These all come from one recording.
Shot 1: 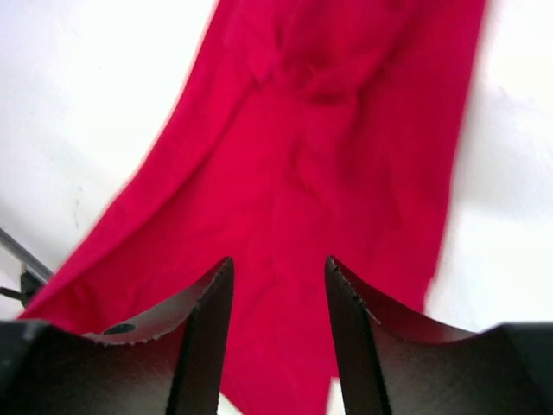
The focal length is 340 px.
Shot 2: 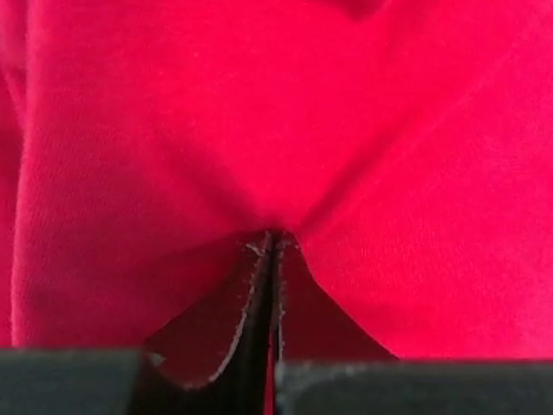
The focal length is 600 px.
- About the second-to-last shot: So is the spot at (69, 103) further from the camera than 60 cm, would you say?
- no
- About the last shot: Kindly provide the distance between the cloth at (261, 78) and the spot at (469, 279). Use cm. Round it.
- roughly 9 cm
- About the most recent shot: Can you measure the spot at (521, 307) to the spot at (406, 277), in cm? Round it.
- roughly 5 cm
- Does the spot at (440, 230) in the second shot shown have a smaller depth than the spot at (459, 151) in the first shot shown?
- yes
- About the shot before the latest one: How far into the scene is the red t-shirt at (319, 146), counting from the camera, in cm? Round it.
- roughly 24 cm
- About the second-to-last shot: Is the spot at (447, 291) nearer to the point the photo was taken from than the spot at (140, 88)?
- yes
